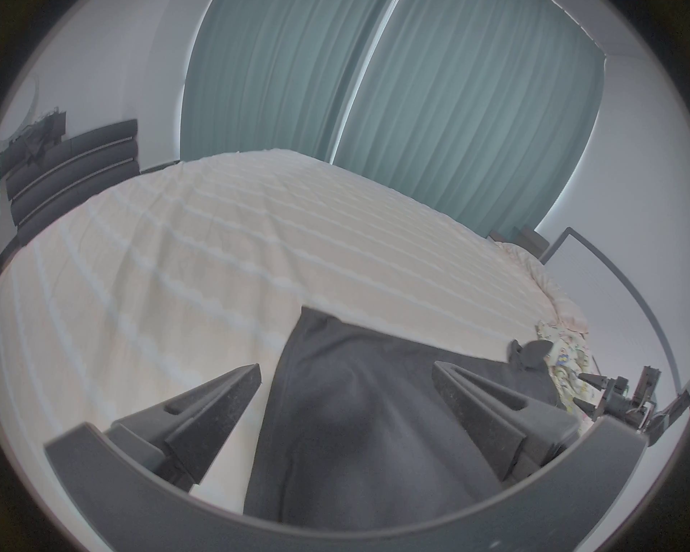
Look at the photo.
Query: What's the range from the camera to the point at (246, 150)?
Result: 123.2 centimeters or so.
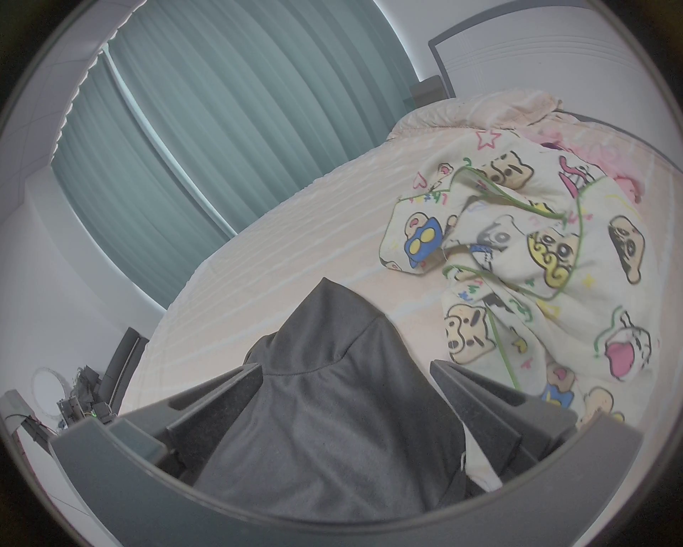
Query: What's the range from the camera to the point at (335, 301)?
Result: 19.7 centimeters or so.
